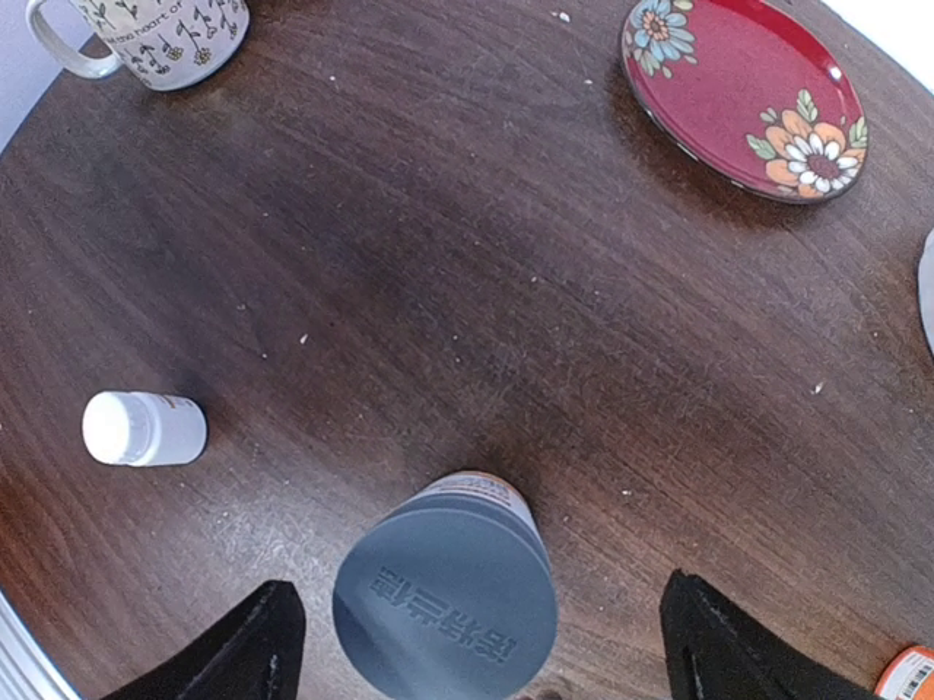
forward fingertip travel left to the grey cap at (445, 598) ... 0.005 metres
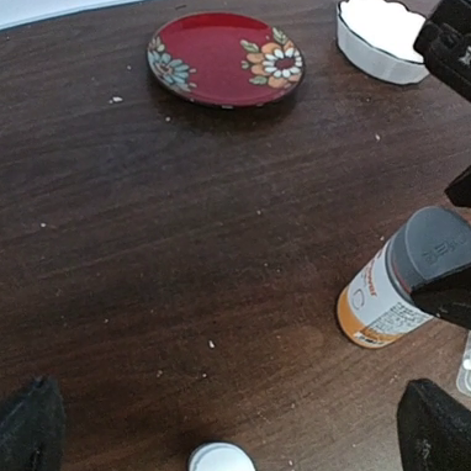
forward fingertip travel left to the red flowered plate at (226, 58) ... 0.371 metres
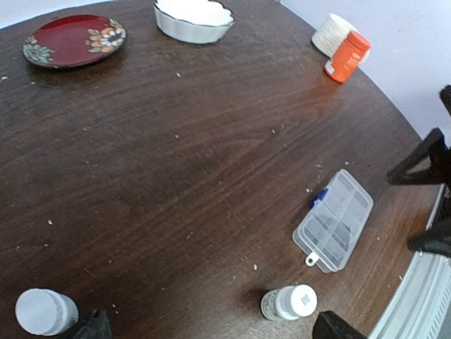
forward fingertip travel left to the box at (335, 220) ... 0.169 metres
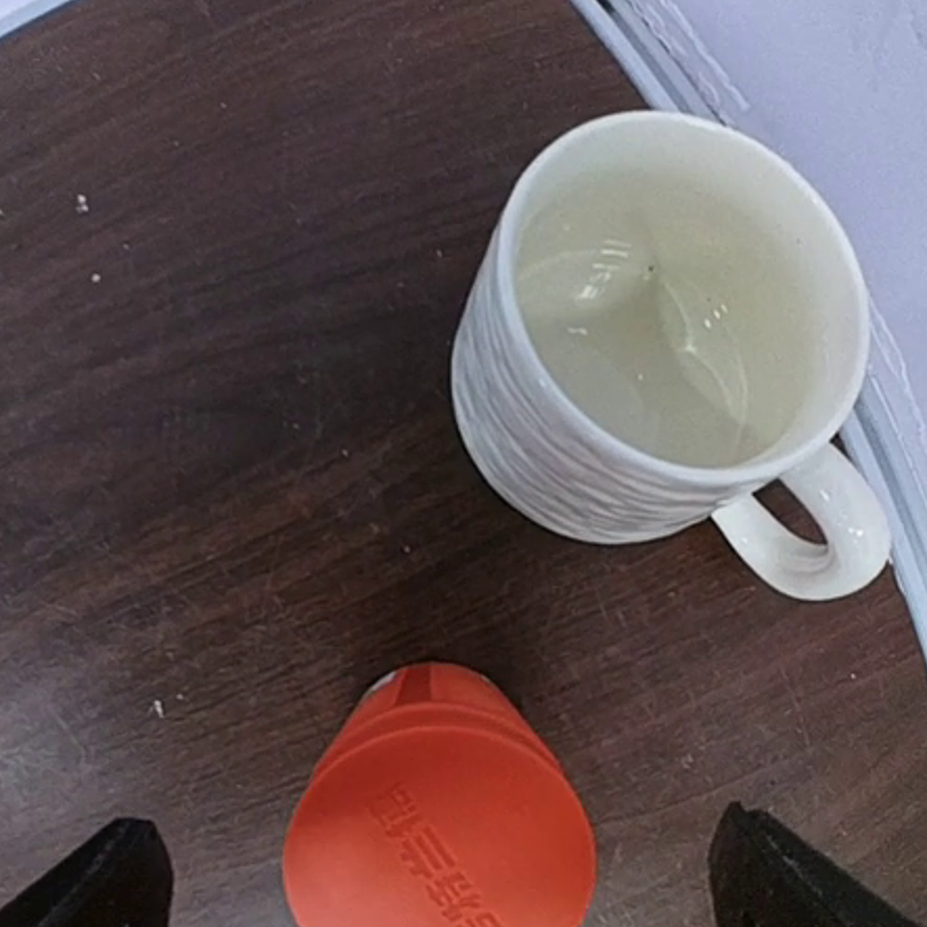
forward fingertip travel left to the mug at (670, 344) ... 0.161 metres
